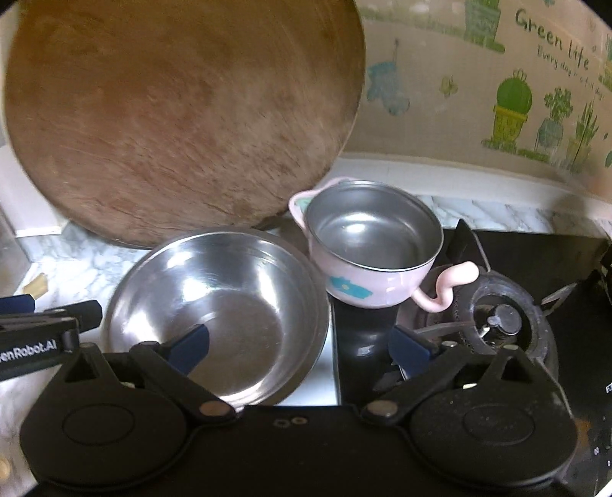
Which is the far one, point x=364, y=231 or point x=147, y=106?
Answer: point x=364, y=231
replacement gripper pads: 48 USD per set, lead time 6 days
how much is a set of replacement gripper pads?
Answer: 48 USD
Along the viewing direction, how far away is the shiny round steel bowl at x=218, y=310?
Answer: 25.9 cm
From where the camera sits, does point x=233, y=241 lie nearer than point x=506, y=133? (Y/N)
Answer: Y
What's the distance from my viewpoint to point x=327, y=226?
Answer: 27.7 cm
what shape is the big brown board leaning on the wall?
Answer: It's round and flat, like a disc.
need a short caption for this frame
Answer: Gripper over a kitchen counter and stove
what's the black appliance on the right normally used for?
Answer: cooking food
